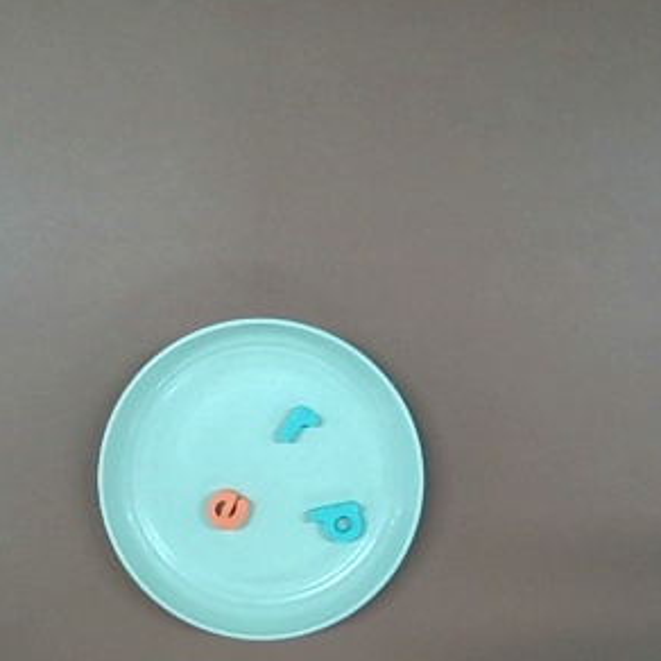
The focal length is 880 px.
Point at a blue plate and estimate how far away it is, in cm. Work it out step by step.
Position in the image: (263, 424)
Endpoints: (98, 479), (422, 479)
Apparent span = 422 - 98 = 324 px
Actual span ≈ 19.8 cm
Distance = focal length * actual span / apparent span = 880 * 19.8 / 324 = 53.8 cm
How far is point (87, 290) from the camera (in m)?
0.546
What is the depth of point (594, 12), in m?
0.527
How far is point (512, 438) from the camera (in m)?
0.558
